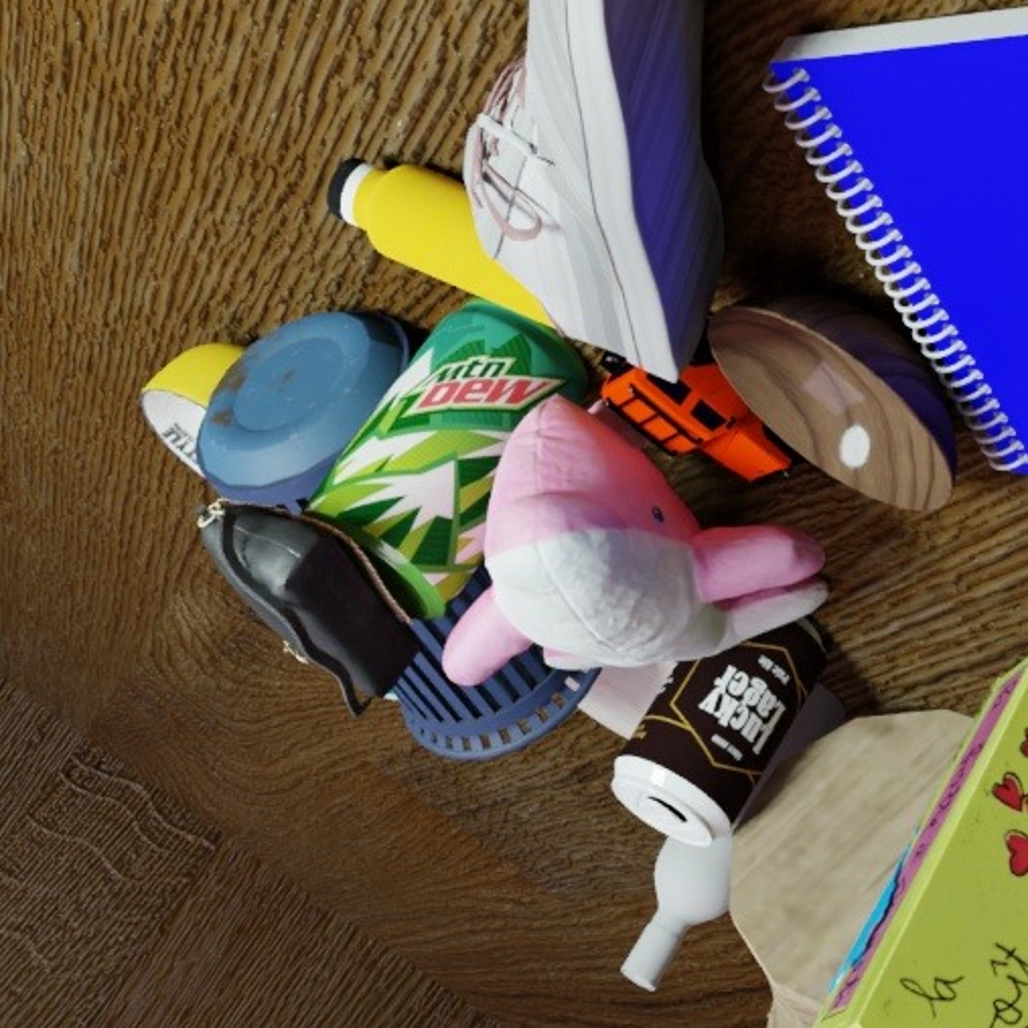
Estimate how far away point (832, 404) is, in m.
0.730
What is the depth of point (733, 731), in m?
0.971
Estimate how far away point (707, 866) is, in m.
1.032
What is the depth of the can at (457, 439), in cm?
89.6
